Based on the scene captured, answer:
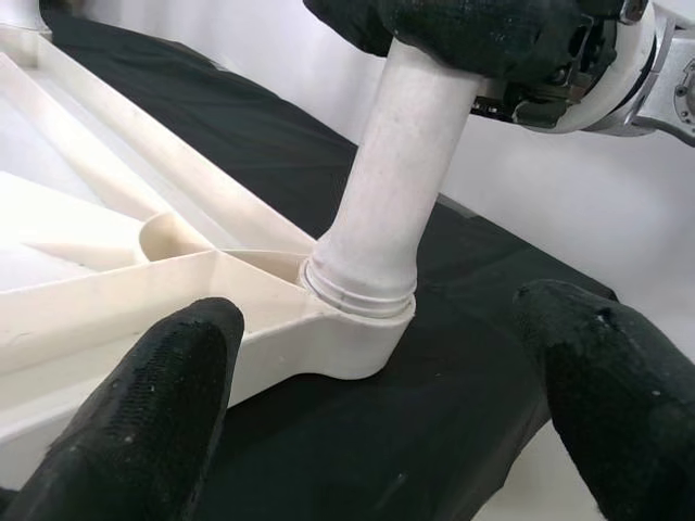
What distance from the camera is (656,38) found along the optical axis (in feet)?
0.611

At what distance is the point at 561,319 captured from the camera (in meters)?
0.084

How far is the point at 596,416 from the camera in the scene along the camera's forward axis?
7.3 centimetres

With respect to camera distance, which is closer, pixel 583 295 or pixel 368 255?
pixel 583 295

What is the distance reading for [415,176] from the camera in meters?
0.176

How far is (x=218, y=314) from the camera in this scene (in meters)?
0.089

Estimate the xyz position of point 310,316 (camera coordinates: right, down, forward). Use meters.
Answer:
(-0.018, 0.022, 0.192)

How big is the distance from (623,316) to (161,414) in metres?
0.075

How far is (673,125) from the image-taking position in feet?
0.674

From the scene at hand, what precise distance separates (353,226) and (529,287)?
9.9 centimetres

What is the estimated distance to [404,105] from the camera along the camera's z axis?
6.42 inches

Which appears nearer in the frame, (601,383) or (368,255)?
(601,383)

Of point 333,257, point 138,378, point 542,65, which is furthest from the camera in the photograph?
point 333,257

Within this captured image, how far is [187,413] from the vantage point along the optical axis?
70 mm

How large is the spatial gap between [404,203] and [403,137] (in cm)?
2.7

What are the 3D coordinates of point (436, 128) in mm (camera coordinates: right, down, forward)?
(31, -51, 166)

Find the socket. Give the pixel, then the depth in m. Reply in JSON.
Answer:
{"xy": [358, 327], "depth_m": 0.200}
